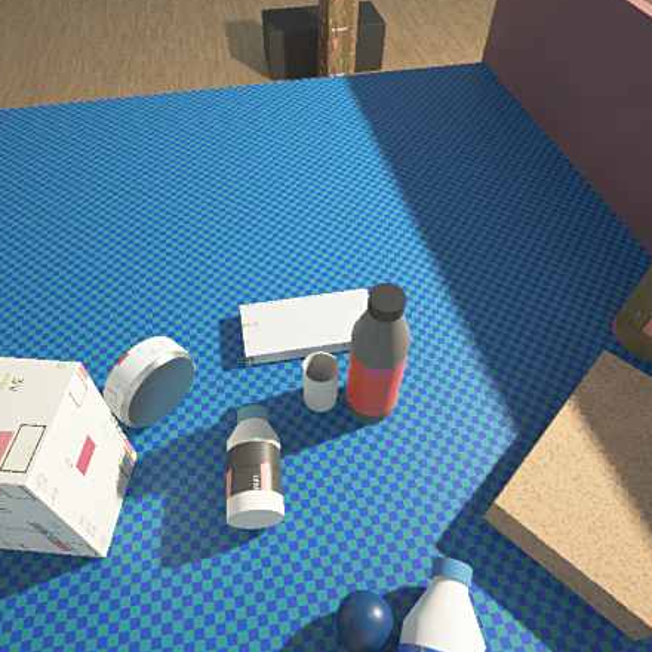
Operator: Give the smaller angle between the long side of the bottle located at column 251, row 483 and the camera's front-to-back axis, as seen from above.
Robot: 8°
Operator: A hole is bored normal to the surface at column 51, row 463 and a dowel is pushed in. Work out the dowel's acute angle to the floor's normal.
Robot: 90°
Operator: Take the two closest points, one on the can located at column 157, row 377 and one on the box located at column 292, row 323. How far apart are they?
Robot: 5 cm
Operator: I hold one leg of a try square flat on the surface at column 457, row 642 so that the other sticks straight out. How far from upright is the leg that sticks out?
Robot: 11°
